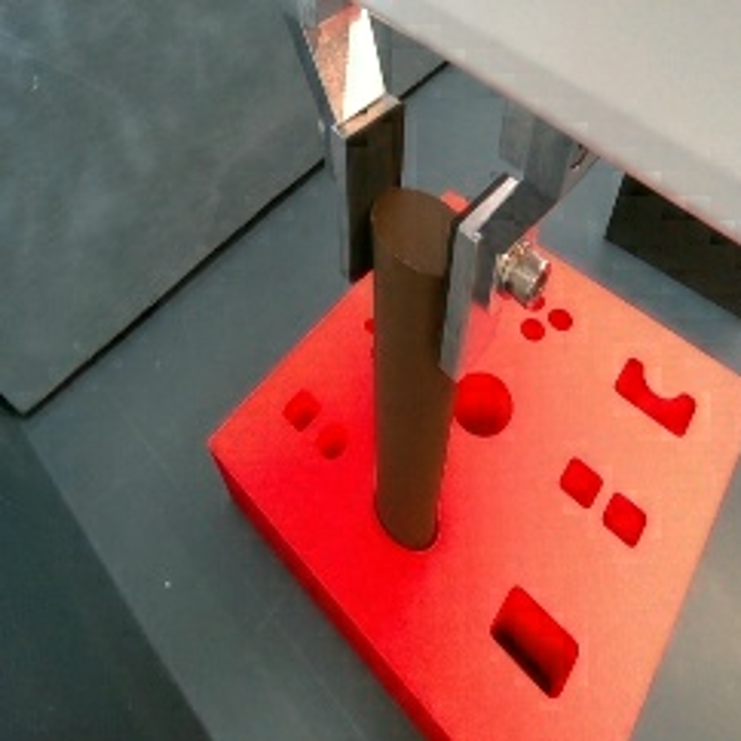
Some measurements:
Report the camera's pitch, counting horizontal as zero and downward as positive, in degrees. 50 degrees.
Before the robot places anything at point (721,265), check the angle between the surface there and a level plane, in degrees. 90 degrees.
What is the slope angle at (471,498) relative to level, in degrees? 1 degree.
